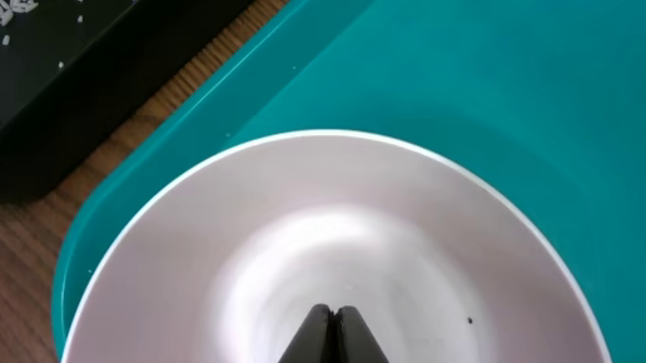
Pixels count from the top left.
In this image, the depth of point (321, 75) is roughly 6.0 in.
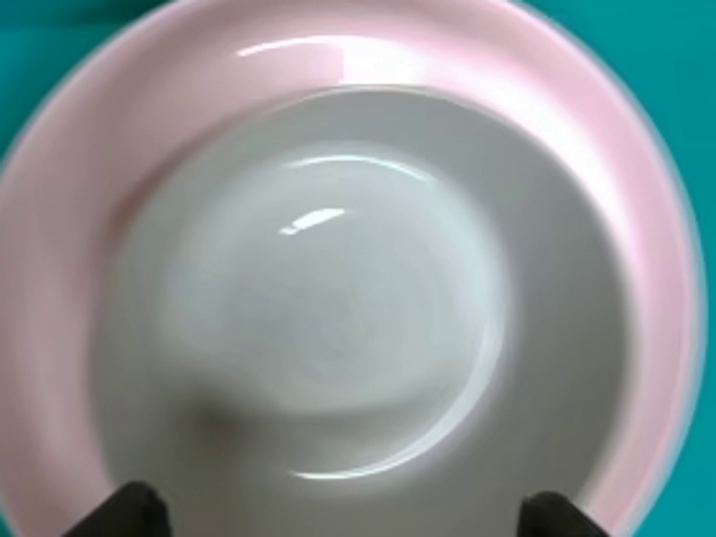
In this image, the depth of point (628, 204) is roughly 8.8 in.
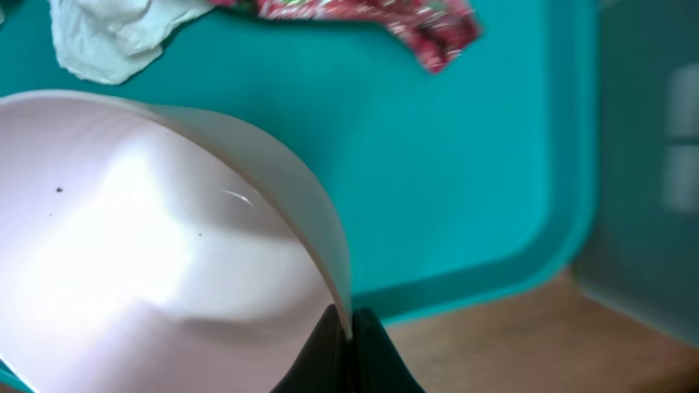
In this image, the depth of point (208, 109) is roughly 6.3 in.
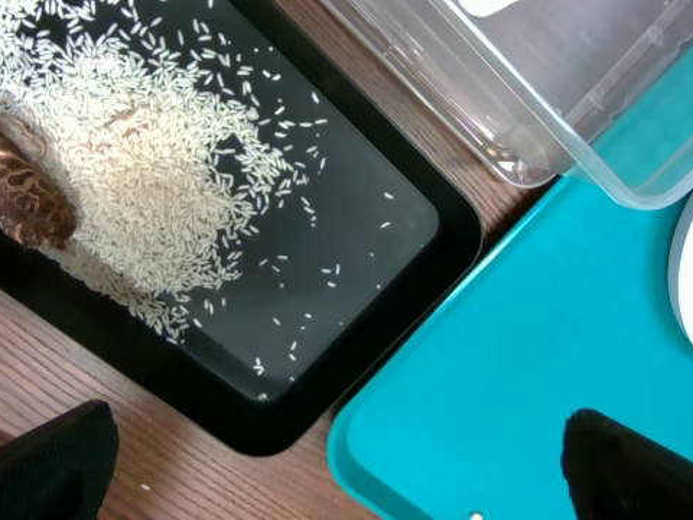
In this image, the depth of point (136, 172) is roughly 9.8 in.
